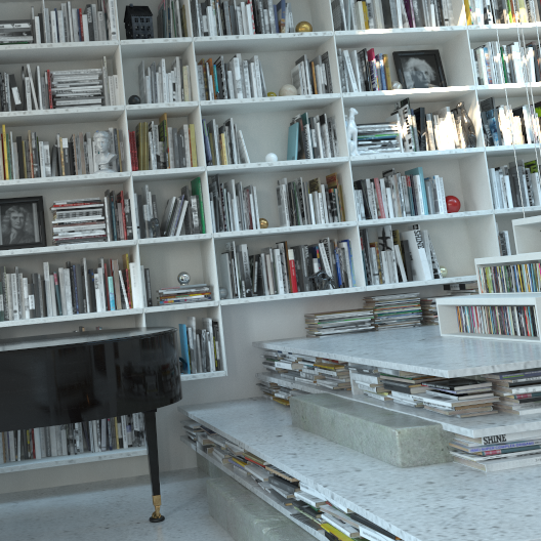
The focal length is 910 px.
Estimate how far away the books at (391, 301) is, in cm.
529.0
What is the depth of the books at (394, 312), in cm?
528.6
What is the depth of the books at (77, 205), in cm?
505.2
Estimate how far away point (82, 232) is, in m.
5.038
